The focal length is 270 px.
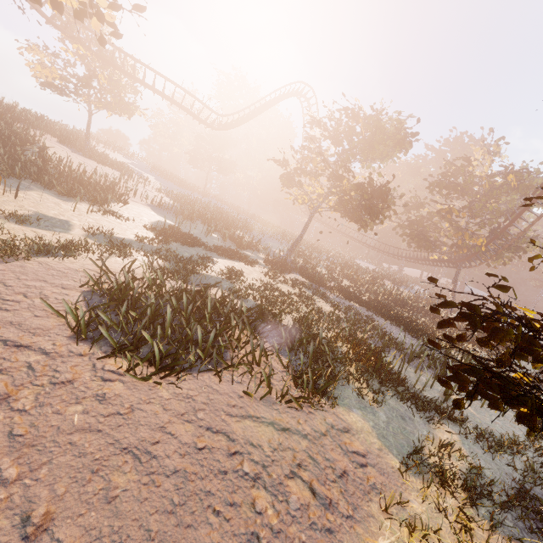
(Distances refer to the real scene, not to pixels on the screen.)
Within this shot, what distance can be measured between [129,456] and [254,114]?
35035 millimetres

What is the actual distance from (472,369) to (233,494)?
3624 millimetres

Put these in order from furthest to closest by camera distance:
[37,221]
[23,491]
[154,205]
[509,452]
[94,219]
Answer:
1. [154,205]
2. [94,219]
3. [37,221]
4. [509,452]
5. [23,491]

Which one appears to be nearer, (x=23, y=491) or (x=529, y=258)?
(x=23, y=491)

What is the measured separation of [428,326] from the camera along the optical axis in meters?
23.8

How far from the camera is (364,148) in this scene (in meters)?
22.0

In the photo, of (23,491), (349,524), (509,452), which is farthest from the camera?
(509,452)

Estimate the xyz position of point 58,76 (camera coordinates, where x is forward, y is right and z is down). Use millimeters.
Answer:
(23391, -18384, -16775)

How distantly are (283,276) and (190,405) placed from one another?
15.2 m

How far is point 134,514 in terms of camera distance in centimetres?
310

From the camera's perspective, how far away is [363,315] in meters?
17.3

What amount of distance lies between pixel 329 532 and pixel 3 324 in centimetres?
666

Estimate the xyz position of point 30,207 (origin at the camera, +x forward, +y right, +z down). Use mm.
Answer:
(12102, -10759, -2855)

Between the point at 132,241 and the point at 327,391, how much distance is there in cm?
1162

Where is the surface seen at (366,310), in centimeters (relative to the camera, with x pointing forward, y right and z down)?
(1955, 681, 278)

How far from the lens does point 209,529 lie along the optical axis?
3311 millimetres

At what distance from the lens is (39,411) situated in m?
3.78

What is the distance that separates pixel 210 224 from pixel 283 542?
890 inches

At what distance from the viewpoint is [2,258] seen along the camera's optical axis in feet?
23.8

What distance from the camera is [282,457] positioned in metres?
4.75

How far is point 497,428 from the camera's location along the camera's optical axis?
856 cm

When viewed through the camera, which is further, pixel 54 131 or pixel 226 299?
pixel 54 131

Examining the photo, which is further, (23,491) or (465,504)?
(465,504)
